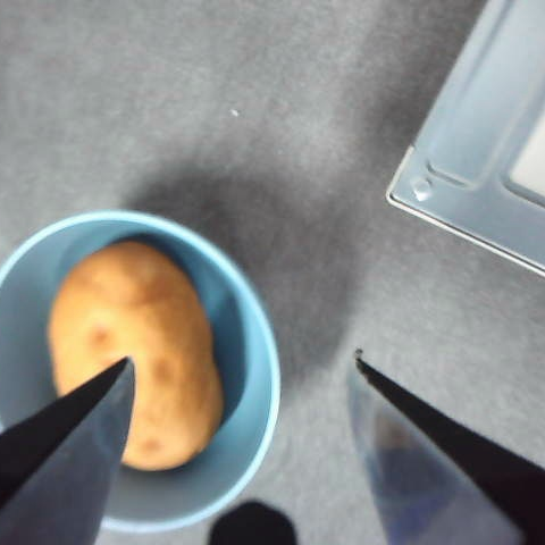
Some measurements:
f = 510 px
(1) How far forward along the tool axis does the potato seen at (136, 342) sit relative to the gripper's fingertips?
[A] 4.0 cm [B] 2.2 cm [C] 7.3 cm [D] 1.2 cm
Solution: [A]
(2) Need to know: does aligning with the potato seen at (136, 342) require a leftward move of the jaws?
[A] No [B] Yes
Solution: [B]
